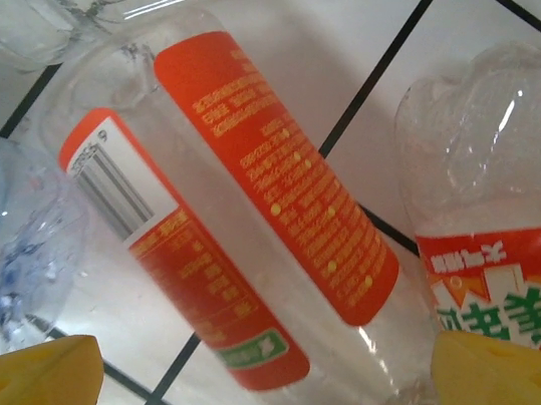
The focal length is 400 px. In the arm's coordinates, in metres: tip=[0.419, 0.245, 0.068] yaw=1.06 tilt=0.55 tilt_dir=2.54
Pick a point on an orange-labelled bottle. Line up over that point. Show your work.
Orange-labelled bottle: at (238, 245)
Going straight down, the gripper lands at: (266, 354)
Error right in the picture ≈ -0.007 m
Error up in the picture ≈ 0.026 m
Picture right, in the arm's axes = (cos(yaw), sin(yaw)) = (cos(1.06), sin(1.06)) = (0.489, 0.872)
Picture up, in the arm's axes = (-sin(yaw), cos(yaw)) = (-0.872, 0.489)
Move = error right · picture right + error up · picture up = -0.007 · (0.489, 0.872) + 0.026 · (-0.872, 0.489) = (-0.026, 0.007) m
New position = tip + move = (0.419, 0.245) + (-0.026, 0.007) = (0.393, 0.252) m
Length of the move = √((-0.026)² + 0.007²) = 0.027 m
Lined up before moving (within 0.02 m)? 0.027 ≥ 0.02, so no
